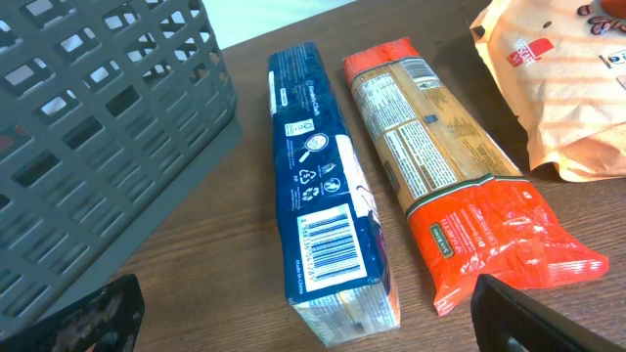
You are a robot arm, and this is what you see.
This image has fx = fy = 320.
<question>Drawing a vertical line through the red packet located at (441, 167), how many of the blue packet located at (323, 204) and the red packet located at (441, 167) lie strictly to its right in the picture: none or one?</question>
<answer>None</answer>
<question>Would denying that the red packet located at (441, 167) is to the right of the blue packet located at (323, 204) be a mistake?</question>
<answer>Yes</answer>
